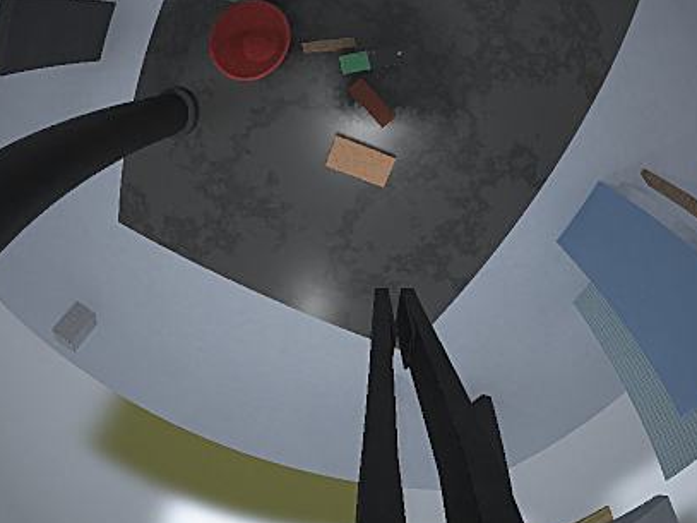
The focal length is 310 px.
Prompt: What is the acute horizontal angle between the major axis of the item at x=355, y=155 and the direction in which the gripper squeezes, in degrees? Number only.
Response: 19

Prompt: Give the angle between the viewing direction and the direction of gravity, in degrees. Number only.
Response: 33

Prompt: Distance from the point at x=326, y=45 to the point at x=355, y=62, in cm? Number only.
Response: 5.3

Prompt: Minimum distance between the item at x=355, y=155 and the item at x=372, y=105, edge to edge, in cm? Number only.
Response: 3.5

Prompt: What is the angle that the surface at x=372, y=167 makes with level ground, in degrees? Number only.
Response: 0

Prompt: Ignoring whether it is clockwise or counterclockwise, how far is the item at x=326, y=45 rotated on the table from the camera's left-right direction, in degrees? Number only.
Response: 5

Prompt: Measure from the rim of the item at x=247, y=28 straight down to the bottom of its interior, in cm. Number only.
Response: 5.1

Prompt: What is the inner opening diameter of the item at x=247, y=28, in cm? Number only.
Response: 11.0

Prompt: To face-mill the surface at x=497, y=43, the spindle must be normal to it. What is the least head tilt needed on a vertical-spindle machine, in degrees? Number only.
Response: 0

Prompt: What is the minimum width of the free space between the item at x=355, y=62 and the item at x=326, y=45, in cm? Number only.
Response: 1.0

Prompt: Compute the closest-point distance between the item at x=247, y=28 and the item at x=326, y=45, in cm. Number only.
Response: 2.0

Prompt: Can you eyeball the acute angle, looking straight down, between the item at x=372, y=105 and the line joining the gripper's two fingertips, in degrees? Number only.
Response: 47

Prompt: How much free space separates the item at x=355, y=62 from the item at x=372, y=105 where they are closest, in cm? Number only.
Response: 0.9

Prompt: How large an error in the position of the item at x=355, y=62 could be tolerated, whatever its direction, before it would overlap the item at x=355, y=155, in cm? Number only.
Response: 9.1

